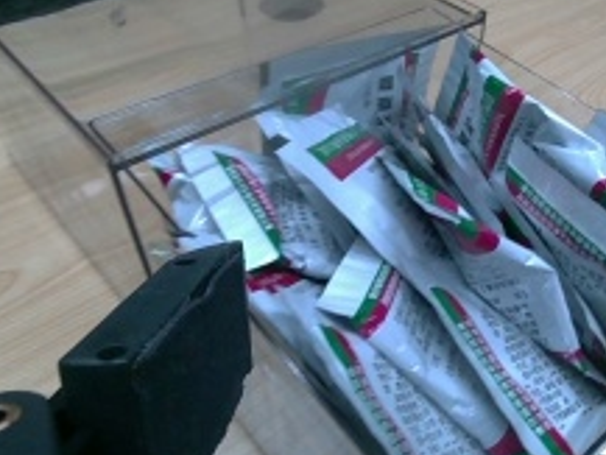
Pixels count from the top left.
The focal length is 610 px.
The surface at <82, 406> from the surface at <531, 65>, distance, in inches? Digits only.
16.5
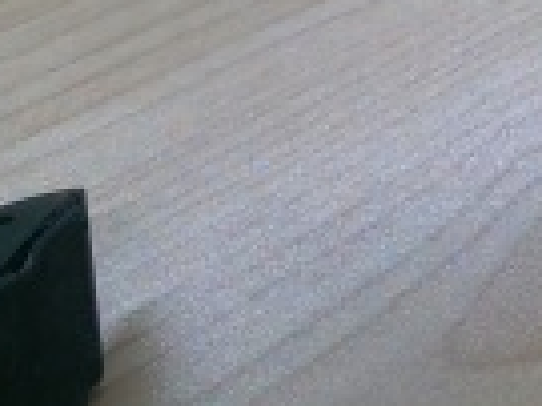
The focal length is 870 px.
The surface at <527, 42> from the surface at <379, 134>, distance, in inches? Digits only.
1.0
